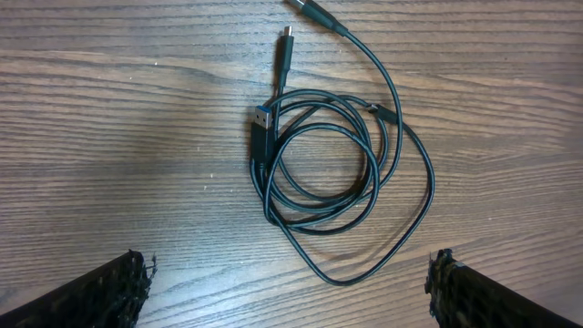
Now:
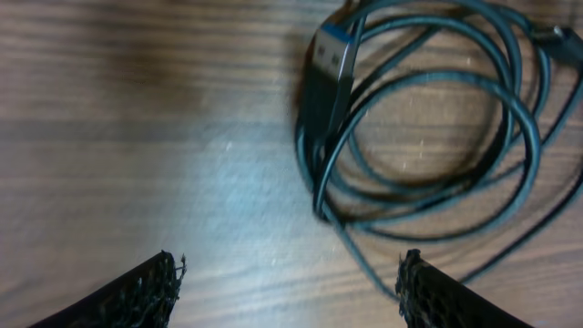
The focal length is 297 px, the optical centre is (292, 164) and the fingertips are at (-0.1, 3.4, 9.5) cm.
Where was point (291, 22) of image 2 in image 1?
[244, 106]
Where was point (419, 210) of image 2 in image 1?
[333, 213]
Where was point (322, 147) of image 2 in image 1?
[265, 169]
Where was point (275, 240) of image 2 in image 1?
[242, 243]
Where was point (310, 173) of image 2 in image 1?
[260, 189]
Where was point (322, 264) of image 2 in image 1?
[276, 263]
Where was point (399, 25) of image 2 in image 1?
[298, 106]
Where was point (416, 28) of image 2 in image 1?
[308, 107]
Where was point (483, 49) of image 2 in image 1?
[343, 116]
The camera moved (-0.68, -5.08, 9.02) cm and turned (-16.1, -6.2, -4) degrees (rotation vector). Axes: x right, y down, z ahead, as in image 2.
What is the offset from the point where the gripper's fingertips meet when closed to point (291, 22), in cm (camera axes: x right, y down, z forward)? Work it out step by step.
Same point in image 1: (244, 106)
Lens distortion: small, but the parallax is too slight for a reliable depth
Estimated depth ≈ 11.2 cm
Right of the camera = (x - centre x) · depth / focal length = (291 - 292) · 11.2 / 297 = 0.0 cm
Down from the camera = (y - centre y) · depth / focal length = (22 - 164) · 11.2 / 297 = -5.4 cm
From the fingertips = (right, down, depth) - fingertips = (0.0, -5.4, 11.2) - (-0.1, 3.4, 9.5) = (0.1, -8.8, 1.7) cm
Is that point where the fingertips would close? no
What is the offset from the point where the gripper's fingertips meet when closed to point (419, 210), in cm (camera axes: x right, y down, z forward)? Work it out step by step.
Same point in image 1: (333, 213)
Lens distortion: small
Corrected for the turn = (333, 213) rotated by (16.1, 6.2, 4) degrees = (365, 133)
Shift in y = 133 - 210 = -77 px
Pixels from centre = 133 - 164 = -31 px
Depth = (focal length · move down - pixels from centre · move ahead) / shift = (297 · (-5.08) - (-31) · 9.02) / (-77) = (-1508.76 - (-279.62)) / (-77) = -1229.14 / (-77) = 16.0 cm
Right of the camera = (x - centre x) · depth / focal length = (419 - 292) · 16.0 / 297 = 6.8 cm
Down from the camera = (y - centre y) · depth / focal length = (210 - 164) · 16.0 / 297 = 2.5 cm
From the fingertips = (right, down, depth) - fingertips = (6.8, 2.5, 16.0) - (-0.1, 3.4, 9.5) = (6.9, -0.9, 6.5) cm
Is that point where the fingertips would close? no
